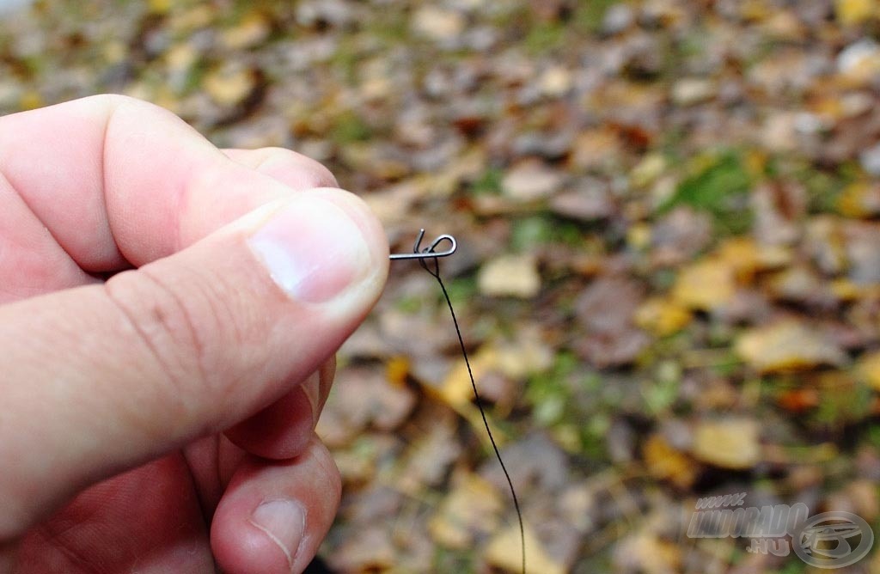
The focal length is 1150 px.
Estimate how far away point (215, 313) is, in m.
0.486
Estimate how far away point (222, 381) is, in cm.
49.1
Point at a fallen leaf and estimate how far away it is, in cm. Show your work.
Pixel: (787, 348)
Endpoints: (735, 346), (842, 351)
Size in pixels = √((842 - 735)² + (351 - 346)²) = 107 px
Actual size ≈ 7.5 cm
Distance = focal length · actual size / size in pixels = 1150 · 7.5 / 107 = 80.6 cm
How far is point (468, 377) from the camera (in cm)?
81.7
